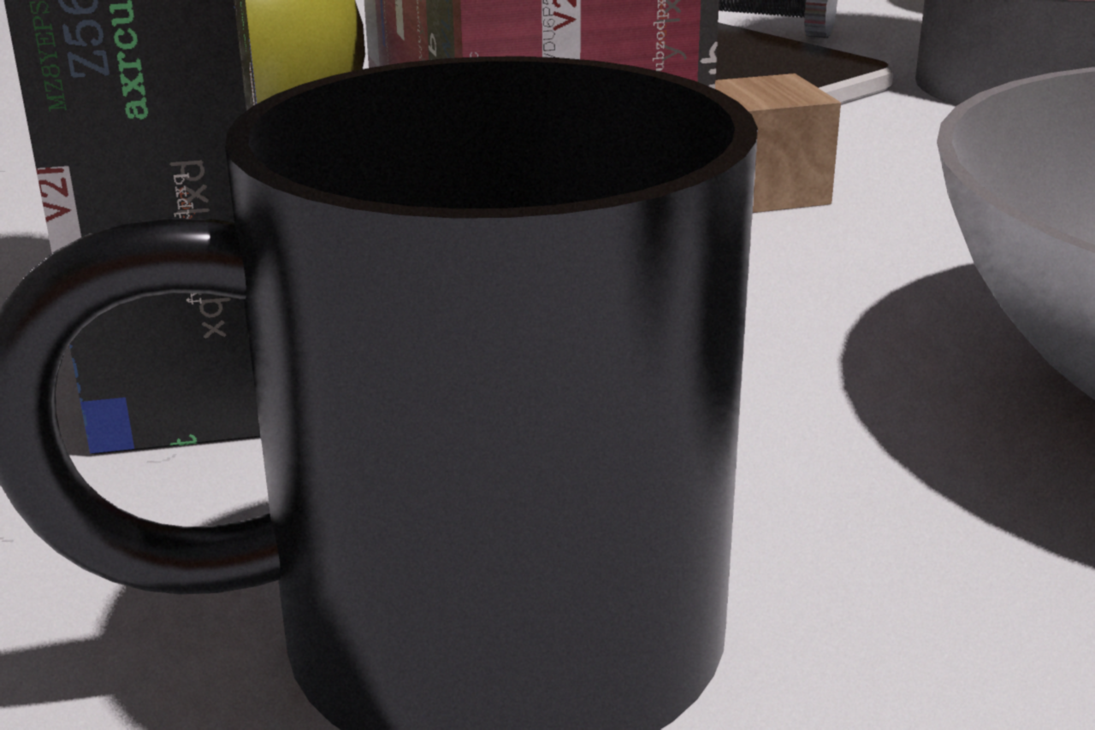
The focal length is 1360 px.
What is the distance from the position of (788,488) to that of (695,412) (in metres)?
0.084

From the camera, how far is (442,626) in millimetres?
179

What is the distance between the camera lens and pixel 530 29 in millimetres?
325

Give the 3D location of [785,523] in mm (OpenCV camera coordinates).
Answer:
(43, 29, 244)

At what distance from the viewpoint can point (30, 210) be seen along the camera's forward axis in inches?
15.32

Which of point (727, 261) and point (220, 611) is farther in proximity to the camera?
point (220, 611)

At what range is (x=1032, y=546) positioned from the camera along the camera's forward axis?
0.237 meters

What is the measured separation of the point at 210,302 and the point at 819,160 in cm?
19.1

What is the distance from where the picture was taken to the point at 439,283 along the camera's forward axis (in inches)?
6.14

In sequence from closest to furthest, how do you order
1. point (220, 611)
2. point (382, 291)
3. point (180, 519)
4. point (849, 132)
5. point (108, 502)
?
point (382, 291)
point (108, 502)
point (220, 611)
point (180, 519)
point (849, 132)

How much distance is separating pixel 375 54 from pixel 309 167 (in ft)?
0.794

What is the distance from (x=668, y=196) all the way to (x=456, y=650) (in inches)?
2.64

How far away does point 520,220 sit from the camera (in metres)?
0.152

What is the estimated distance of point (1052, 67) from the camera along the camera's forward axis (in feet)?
1.468

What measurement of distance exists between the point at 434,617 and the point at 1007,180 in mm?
189

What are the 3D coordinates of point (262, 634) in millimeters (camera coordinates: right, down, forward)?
(-46, 43, 218)

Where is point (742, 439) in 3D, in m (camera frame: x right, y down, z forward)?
(0.039, 0.015, 0.271)

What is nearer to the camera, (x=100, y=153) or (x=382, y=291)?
(x=382, y=291)

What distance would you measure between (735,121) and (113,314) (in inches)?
5.14

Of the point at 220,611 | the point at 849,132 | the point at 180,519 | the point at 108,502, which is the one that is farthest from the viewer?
the point at 849,132

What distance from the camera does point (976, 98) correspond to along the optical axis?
11.83 inches

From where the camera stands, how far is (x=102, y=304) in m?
0.176

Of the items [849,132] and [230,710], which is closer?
[230,710]
